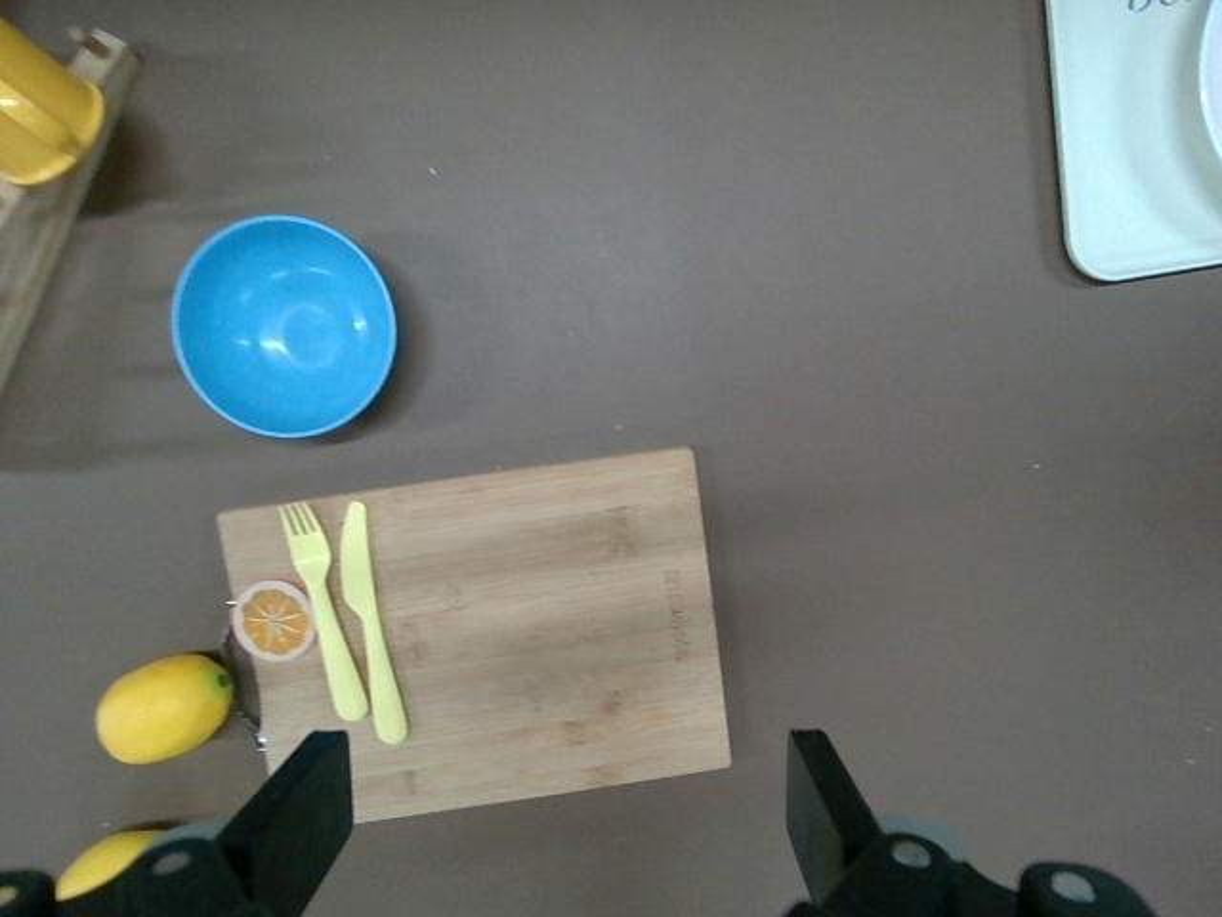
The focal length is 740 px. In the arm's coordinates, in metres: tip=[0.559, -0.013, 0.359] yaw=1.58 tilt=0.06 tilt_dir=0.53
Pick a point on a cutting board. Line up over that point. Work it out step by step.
Cutting board: at (545, 593)
Spot straight below the gripper: (586, 486)
Gap right in the picture ≈ -0.032 m
Gap up in the picture ≈ -0.075 m
Picture right, in the arm's axes = (cos(yaw), sin(yaw)) = (cos(1.58), sin(1.58)) = (-0.009, 1.000)
Picture up, in the arm's axes = (-sin(yaw), cos(yaw)) = (-1.000, -0.009)
Move = gap right · picture right + gap up · picture up = -0.032 · (-0.009, 1.000) + (-0.075) · (-1.000, -0.009) = (0.075, -0.031) m
New position = tip + move = (0.559, -0.013) + (0.075, -0.031) = (0.634, -0.044) m
Distance to move = √(0.075² + (-0.031)²) = 0.081 m
Already lined up (within 0.02 m)? 0.081 ≥ 0.02, so no
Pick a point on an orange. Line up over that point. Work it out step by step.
Orange: at (273, 619)
Spot straight below the gripper: (586, 486)
Gap right in the picture ≈ -0.218 m
Gap up in the picture ≈ -0.086 m
Picture right, in the arm's axes = (cos(yaw), sin(yaw)) = (cos(1.58), sin(1.58)) = (-0.009, 1.000)
Picture up, in the arm's axes = (-sin(yaw), cos(yaw)) = (-1.000, -0.009)
Move = gap right · picture right + gap up · picture up = -0.218 · (-0.009, 1.000) + (-0.086) · (-1.000, -0.009) = (0.088, -0.217) m
New position = tip + move = (0.559, -0.013) + (0.088, -0.217) = (0.647, -0.230) m
Distance to move = √(0.088² + (-0.217)²) = 0.234 m
Already lined up (within 0.02 m)? 0.234 ≥ 0.02, so no
